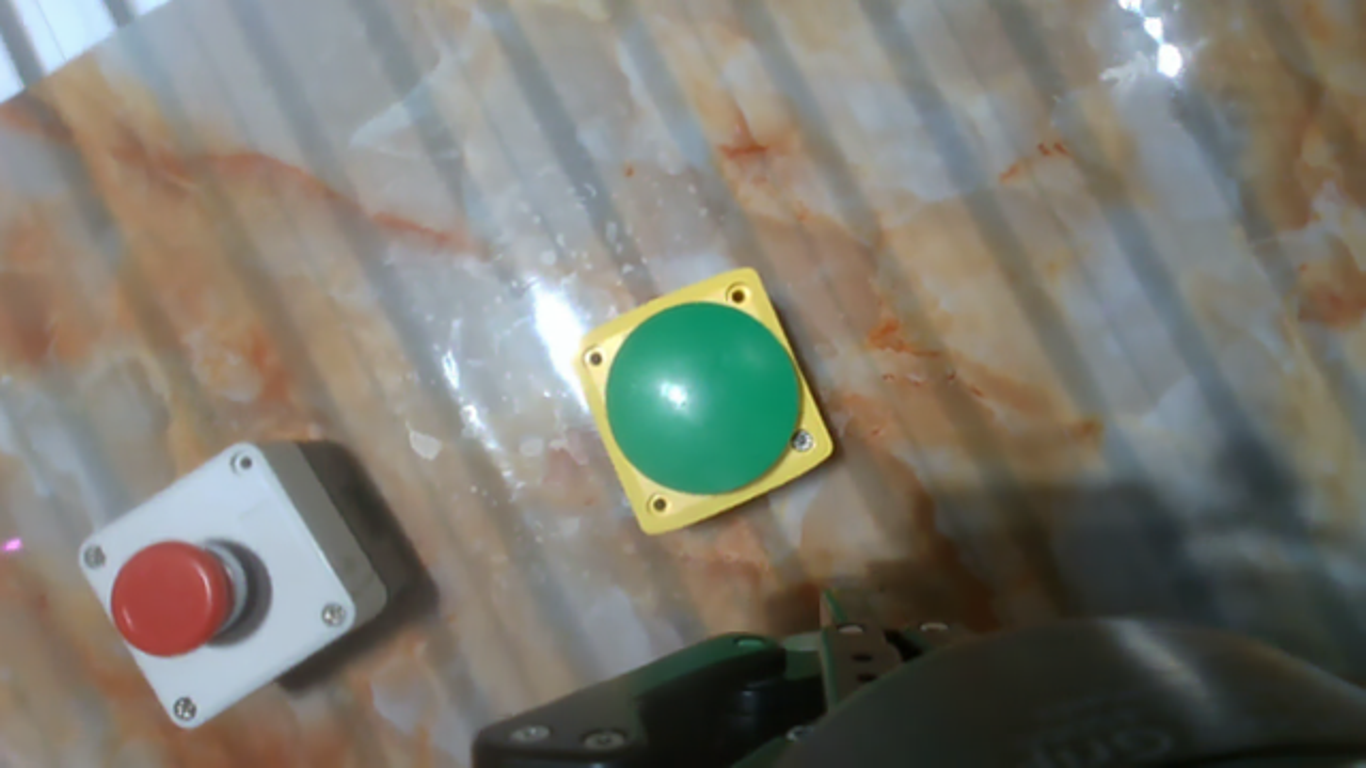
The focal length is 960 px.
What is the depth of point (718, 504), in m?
0.32
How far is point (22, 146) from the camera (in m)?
0.40
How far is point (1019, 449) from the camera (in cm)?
38.4
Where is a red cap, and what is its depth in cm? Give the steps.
Position in the image: (173, 587)
Endpoints: (112, 599), (231, 599)
Span in the image = 231 - 112 = 119 px
Real span ~ 3.5 cm
Distance = focal length * real span / span in the image = 960 * 3.5 / 119 = 28.2 cm
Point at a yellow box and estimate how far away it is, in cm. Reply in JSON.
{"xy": [666, 508], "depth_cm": 32.1}
